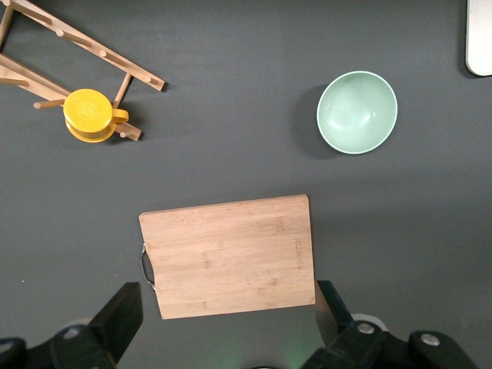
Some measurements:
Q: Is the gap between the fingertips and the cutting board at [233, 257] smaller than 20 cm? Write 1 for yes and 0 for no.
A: 0
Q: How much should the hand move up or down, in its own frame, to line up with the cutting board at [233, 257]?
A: 11.5 cm down
